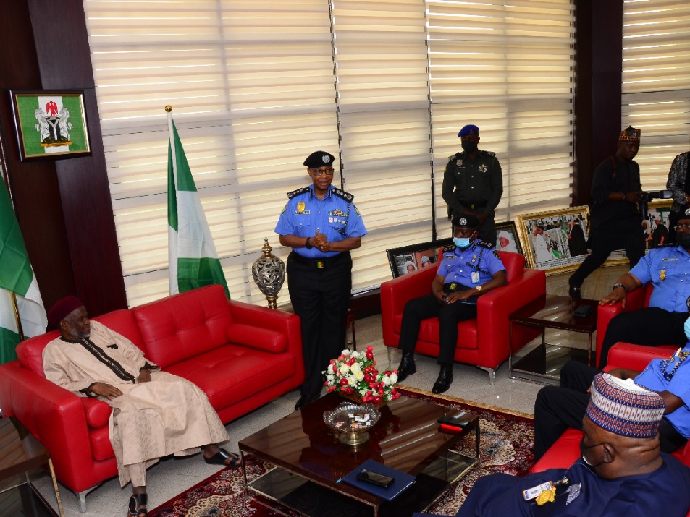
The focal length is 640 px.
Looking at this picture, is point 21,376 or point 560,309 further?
point 560,309

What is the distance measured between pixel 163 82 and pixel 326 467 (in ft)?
13.0

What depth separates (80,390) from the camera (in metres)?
4.04

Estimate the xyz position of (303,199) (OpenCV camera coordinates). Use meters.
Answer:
(-0.34, -0.48, 5.24)

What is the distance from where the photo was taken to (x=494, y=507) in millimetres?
2507

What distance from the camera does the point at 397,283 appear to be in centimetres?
567

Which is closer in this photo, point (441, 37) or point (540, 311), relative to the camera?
point (540, 311)

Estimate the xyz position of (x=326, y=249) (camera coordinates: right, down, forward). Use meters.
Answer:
(-0.14, -0.07, 5.01)

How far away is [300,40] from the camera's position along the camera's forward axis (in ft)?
21.3

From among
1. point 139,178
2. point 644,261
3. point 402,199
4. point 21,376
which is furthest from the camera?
point 402,199

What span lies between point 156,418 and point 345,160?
3875 millimetres

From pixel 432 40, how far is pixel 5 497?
614 cm

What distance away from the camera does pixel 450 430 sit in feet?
12.2

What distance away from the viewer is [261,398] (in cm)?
478

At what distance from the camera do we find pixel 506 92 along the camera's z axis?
27.2 ft

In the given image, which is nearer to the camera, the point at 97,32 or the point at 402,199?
the point at 97,32

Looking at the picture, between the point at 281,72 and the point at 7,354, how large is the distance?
363 centimetres

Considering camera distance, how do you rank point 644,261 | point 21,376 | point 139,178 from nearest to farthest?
point 21,376
point 644,261
point 139,178

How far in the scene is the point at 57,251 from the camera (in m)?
5.35

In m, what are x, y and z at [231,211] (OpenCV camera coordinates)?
(-1.12, -0.47, 6.35)

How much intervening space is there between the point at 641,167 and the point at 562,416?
6.26 m

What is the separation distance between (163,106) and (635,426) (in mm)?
4944

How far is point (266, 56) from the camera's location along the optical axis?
6340mm
